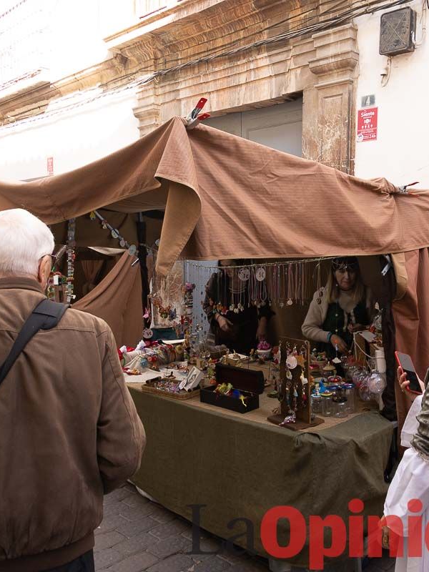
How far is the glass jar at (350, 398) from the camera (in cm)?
318.6
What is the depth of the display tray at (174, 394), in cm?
333.8
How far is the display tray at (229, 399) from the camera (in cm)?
310.0
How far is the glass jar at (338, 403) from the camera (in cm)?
308.2
